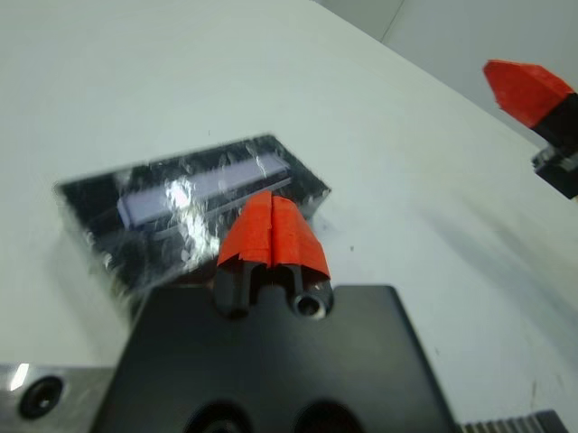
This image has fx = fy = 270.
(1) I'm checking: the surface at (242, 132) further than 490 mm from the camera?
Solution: No.
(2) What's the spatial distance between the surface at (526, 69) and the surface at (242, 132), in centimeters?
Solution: Roughly 19.9 cm.
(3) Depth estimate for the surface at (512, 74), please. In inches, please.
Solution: Roughly 7.2 in.
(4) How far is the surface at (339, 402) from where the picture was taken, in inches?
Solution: Roughly 1.6 in.
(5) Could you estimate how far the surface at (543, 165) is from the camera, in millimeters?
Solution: Roughly 192 mm.
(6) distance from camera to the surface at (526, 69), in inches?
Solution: Roughly 7.0 in.
